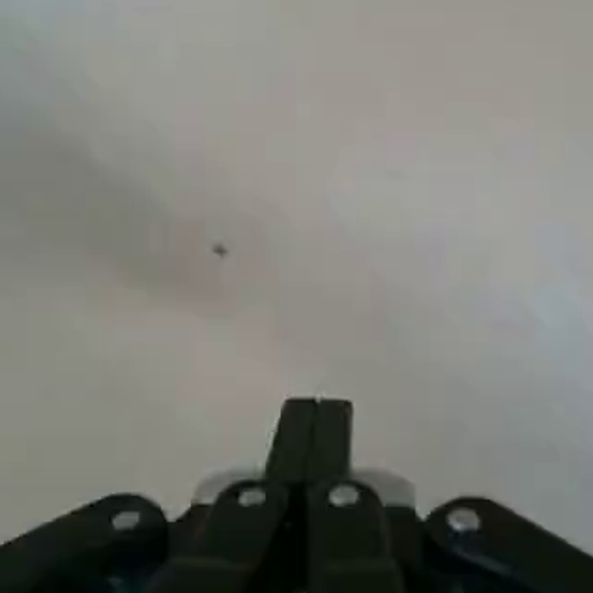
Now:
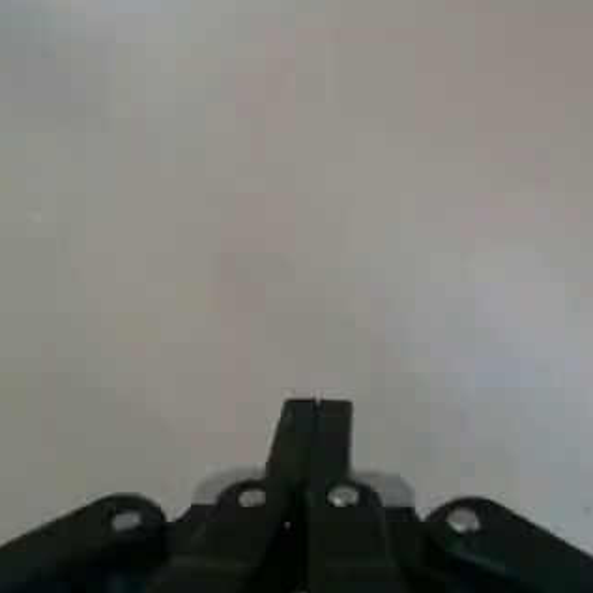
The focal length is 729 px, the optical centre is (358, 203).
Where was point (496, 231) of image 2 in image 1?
out of view
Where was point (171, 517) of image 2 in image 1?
on the gripper
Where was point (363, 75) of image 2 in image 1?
out of view
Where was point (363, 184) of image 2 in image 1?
out of view
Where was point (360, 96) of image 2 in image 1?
out of view
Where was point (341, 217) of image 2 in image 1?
out of view
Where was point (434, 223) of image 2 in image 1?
out of view
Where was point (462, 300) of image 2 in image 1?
out of view
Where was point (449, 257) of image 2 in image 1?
out of view
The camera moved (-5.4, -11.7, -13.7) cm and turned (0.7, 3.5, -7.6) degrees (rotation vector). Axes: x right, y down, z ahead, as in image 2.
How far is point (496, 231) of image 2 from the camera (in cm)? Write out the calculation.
In image 1: out of view, so can't triangulate
Depth by eye: about 36.5 cm
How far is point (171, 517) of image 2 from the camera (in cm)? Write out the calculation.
In image 1: it moves with the camera, so can't triangulate
Depth by eye: about 35.7 cm
